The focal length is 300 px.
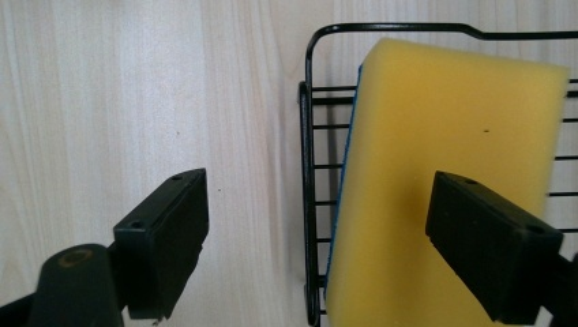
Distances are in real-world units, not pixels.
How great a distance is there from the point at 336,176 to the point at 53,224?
0.543 ft

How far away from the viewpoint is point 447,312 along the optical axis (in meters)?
0.112

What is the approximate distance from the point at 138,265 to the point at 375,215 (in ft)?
0.260

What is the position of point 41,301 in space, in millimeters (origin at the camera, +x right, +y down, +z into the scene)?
(-42, 23, 50)

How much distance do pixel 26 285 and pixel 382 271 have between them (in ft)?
0.656

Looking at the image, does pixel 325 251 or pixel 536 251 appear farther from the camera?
pixel 325 251

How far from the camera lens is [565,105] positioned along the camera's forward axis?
173 millimetres

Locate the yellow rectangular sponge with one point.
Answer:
[449,166]

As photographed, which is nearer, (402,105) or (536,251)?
(536,251)

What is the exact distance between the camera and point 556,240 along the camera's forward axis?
6.0 centimetres

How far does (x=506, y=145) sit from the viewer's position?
10.7 cm

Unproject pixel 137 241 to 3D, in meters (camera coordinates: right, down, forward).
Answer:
(-0.032, 0.016, 0.062)

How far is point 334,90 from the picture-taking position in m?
0.169

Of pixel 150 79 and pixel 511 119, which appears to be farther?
pixel 150 79

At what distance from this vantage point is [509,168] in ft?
0.355

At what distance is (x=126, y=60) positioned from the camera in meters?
0.167

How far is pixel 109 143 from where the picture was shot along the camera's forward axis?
16.9 centimetres

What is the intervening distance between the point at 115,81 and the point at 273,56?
3.59 inches
